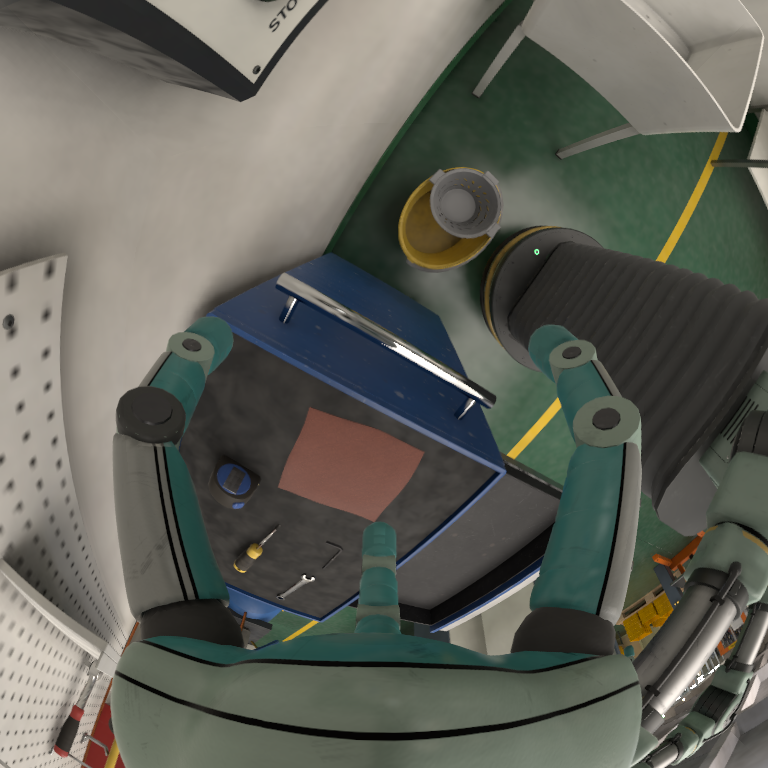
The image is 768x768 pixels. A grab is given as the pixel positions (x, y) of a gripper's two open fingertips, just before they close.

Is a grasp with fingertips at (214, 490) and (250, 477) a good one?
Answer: Yes

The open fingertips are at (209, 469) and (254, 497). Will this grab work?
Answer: Yes

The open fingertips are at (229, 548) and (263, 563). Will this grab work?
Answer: Yes

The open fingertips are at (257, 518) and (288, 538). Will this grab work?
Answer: No

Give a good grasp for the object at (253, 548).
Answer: [[239, 540], [270, 556]]

